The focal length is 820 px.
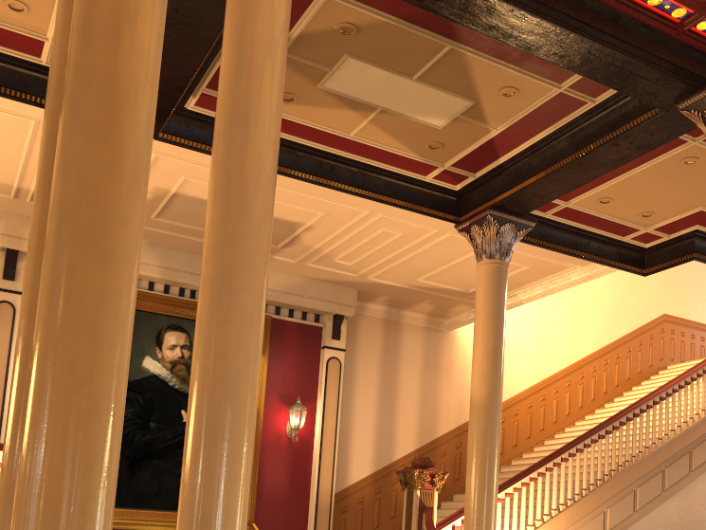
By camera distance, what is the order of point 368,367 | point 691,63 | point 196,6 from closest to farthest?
1. point 196,6
2. point 691,63
3. point 368,367

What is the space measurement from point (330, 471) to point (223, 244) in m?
9.12

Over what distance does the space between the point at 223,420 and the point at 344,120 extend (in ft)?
15.7

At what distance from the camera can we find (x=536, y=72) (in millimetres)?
7330

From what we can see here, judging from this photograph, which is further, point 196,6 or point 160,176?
point 160,176

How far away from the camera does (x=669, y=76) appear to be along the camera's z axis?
21.9 feet

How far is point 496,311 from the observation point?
29.7ft

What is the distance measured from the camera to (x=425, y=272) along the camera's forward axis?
41.4 ft

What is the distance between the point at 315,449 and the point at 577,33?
327 inches

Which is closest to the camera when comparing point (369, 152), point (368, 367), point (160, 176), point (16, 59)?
point (16, 59)

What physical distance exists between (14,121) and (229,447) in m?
6.26

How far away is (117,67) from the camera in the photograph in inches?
134

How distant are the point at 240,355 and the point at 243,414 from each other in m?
0.30

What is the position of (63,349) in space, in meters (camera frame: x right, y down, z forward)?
(-1.04, 0.31, 3.03)

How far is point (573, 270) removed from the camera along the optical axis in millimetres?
12114

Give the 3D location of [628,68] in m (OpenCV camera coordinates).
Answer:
(2.07, -1.45, 6.62)

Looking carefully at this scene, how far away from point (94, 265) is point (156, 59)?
0.92m

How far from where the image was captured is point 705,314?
18285 mm

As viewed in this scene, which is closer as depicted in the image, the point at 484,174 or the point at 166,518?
the point at 484,174

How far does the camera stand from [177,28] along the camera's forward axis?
21.7 ft

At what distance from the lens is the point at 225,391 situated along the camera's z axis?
410 cm

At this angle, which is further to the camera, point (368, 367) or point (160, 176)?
point (368, 367)

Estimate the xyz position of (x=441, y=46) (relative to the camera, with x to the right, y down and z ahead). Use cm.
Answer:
(69, -170, 710)
